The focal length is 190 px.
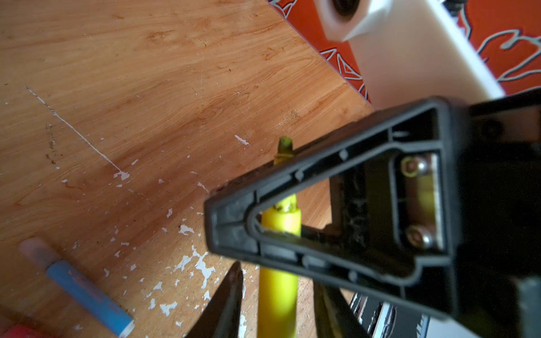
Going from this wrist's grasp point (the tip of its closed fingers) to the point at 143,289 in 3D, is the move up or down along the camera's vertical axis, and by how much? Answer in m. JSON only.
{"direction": "down", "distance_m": 0.082}

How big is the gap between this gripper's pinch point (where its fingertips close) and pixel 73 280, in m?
0.230

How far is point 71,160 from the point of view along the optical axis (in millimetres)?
239

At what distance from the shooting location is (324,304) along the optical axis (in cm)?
7.1

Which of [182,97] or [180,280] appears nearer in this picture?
[180,280]

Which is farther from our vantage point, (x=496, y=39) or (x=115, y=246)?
(x=496, y=39)

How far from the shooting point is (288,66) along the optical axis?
18.71 inches

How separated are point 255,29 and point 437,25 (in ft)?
1.697

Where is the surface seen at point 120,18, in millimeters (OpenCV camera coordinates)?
(-292, -253, 357)

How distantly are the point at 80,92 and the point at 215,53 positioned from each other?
23.7 cm

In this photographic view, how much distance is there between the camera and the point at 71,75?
0.927 ft

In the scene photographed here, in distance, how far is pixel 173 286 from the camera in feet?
0.731

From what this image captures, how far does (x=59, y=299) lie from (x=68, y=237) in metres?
0.055

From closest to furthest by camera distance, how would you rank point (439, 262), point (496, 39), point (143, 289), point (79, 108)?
point (439, 262) → point (143, 289) → point (79, 108) → point (496, 39)

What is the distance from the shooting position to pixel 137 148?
0.892 feet

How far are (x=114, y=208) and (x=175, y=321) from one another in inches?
5.71

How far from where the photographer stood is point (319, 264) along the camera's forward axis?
0.065 m

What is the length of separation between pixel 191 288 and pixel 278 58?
18.55 inches

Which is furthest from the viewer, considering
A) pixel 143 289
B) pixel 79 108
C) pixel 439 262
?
pixel 79 108

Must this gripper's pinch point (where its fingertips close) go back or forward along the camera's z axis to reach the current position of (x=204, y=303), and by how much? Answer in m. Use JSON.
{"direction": "forward", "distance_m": 0.132}

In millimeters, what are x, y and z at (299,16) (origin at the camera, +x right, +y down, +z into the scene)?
(78, -444, 616)

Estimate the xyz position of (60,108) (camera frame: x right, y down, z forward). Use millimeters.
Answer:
(-294, -69, 259)

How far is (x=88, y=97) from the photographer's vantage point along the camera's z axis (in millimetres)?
278

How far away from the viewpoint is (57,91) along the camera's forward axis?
0.267m

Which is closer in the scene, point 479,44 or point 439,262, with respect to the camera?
point 439,262

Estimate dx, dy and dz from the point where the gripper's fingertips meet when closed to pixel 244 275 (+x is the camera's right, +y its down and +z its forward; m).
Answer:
(-0.039, 0.089, 0.158)

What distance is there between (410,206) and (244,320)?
0.821 feet
